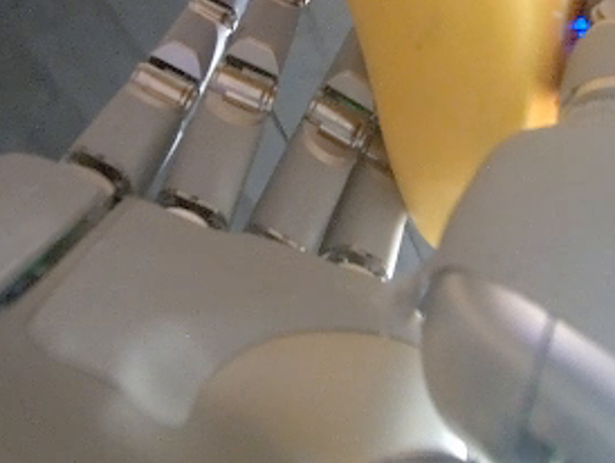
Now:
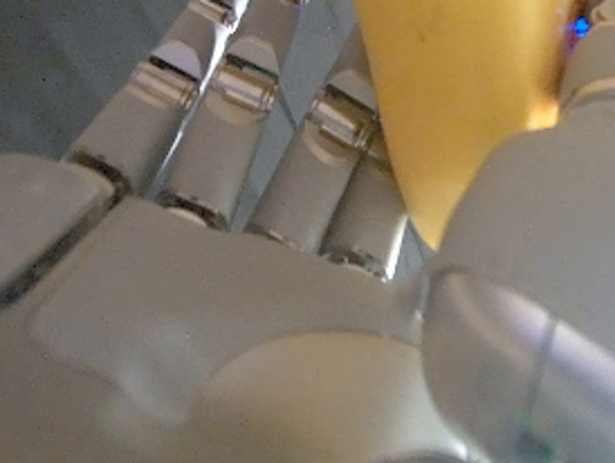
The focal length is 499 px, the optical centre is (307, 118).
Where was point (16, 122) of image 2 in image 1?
[5, 142]
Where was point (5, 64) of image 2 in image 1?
out of view
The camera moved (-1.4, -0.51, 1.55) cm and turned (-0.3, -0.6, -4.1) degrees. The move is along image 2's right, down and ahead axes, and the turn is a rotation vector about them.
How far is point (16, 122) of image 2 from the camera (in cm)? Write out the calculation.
Same point in image 1: (5, 142)
Lens distortion: small
With the camera's turn undone = (5, 142) rotated by (0.3, 0.6, 4.1) degrees = (11, 118)
Parallax in x = 11 - 16 = -5 px, too small to triangulate
Depth by eye ~ 47.3 cm
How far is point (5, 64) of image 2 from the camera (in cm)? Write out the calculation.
Same point in image 1: out of view, so can't triangulate
Depth by eye ~ 45.8 cm
